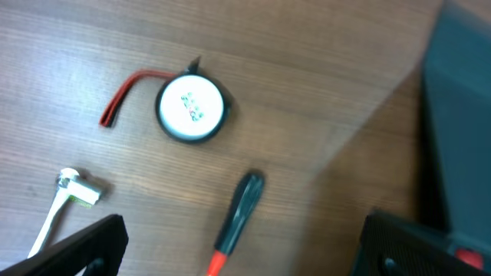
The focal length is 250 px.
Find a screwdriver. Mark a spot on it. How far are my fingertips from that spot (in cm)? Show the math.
Where the fingertips would meet: pixel (243, 227), depth: about 9.5 cm
Screwdriver: pixel (248, 192), depth: about 21.0 cm
Forward = object depth - fingertip depth = 21.0 - 9.5 = 11.5 cm
Right of the fingertips: about 0.3 cm
Down from the fingertips: about 1.2 cm
Total distance = sqrt(forward^2 + right^2 + down^2) = sqrt(11.5^2 + 0.3^2 + 1.2^2) = 11.6 cm
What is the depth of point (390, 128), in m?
0.260
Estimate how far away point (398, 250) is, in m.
0.074
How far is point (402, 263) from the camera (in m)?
0.072
